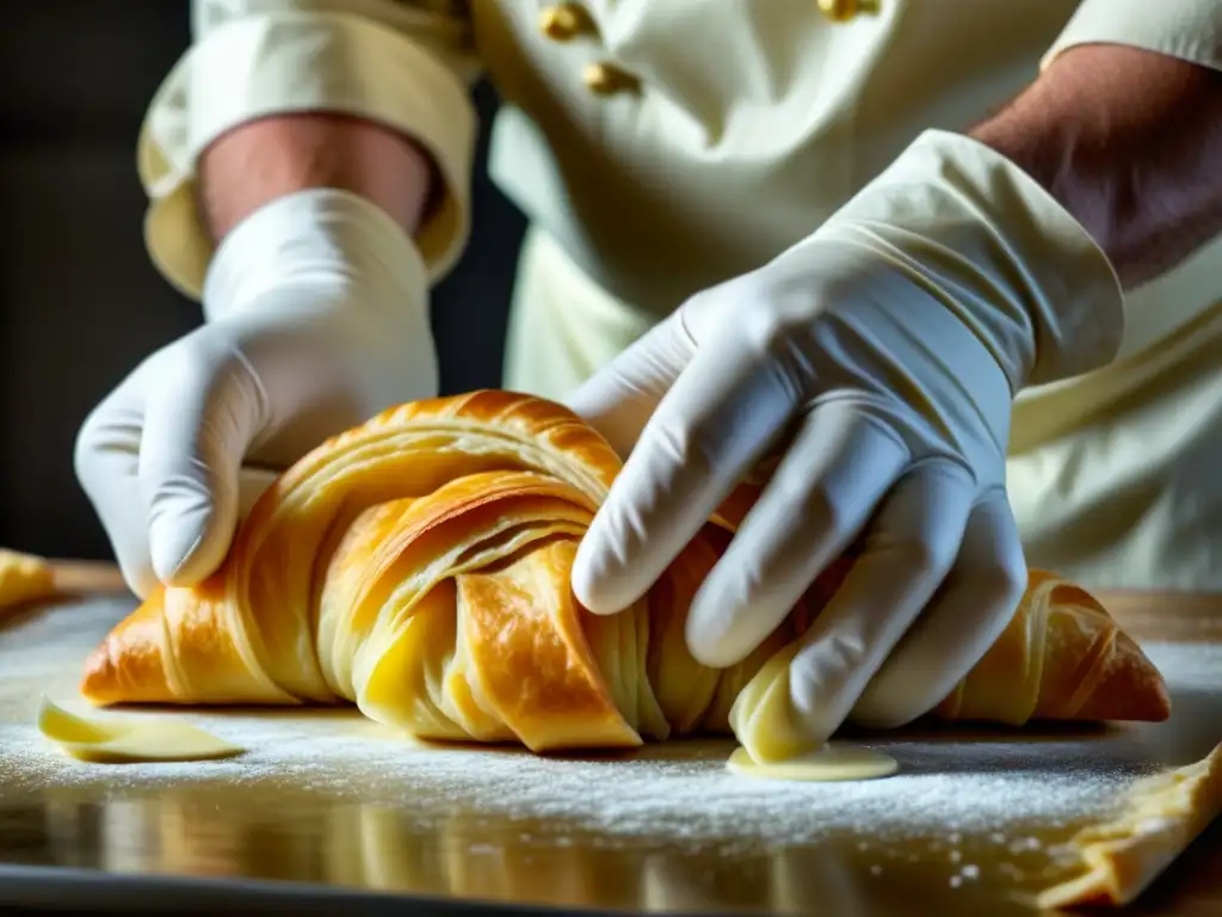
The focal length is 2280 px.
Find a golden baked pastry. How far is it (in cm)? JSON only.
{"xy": [500, 611], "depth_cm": 62.9}
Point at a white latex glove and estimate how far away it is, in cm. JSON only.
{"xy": [858, 425], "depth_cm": 63.4}
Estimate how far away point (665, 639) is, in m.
0.64
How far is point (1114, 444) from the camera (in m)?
0.86
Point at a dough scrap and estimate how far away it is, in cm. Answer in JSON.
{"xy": [130, 739], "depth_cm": 62.5}
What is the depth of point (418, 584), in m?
0.64
